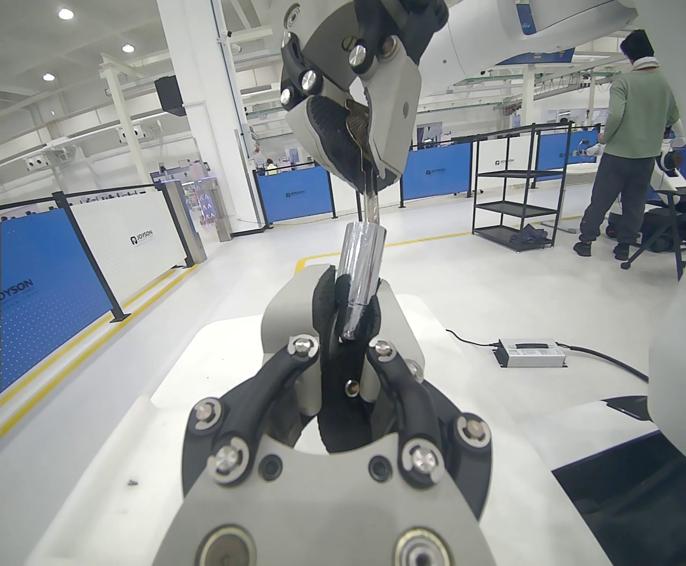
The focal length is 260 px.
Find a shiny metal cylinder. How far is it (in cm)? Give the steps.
Position in the image: (365, 238)
Edge pixels: (348, 340), (367, 222)
Apparent size = √((367 − 348)² + (340 − 222)²) = 120 px
True size ≈ 5.2 cm
Distance from the camera = focal length × true size / apparent size = 260 × 5.2 / 120 = 11.3 cm
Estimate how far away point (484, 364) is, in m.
1.242
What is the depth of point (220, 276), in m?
3.102
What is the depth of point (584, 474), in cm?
47.6
